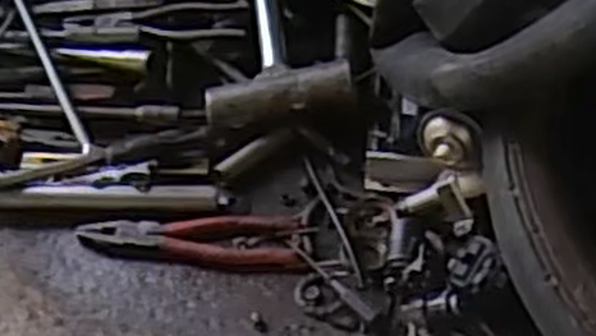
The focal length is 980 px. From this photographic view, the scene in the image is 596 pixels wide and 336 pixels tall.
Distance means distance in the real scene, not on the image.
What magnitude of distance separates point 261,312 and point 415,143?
21.0 cm

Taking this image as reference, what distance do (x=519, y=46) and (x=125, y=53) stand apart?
0.471m

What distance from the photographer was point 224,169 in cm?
93.8

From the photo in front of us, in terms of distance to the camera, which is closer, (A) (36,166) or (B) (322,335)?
(B) (322,335)

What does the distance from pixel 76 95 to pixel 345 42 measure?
293 mm

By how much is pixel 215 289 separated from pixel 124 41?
0.320 m

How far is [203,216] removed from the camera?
902 mm

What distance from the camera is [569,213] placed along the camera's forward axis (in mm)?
742

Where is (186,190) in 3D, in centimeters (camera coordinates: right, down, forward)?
(-10.4, 2.1, 91.2)

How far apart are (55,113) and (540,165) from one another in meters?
0.489

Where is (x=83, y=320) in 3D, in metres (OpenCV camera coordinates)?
(-0.181, 0.129, 0.830)

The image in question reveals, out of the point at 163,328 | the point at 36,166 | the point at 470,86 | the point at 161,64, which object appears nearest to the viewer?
the point at 470,86

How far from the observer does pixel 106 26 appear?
1048 millimetres

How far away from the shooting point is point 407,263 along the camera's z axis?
83.3cm

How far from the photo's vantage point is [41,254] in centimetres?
87.9

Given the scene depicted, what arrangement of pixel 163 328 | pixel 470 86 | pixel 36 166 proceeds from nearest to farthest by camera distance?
pixel 470 86
pixel 163 328
pixel 36 166

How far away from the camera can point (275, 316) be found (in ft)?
2.749

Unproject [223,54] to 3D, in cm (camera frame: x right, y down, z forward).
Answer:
(-8.0, -12.2, 104.7)

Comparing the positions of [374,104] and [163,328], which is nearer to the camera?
[163,328]

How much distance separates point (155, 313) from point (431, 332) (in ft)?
0.762

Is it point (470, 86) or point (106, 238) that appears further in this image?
point (106, 238)

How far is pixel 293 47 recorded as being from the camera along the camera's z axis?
1092mm

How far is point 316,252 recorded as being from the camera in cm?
88.0
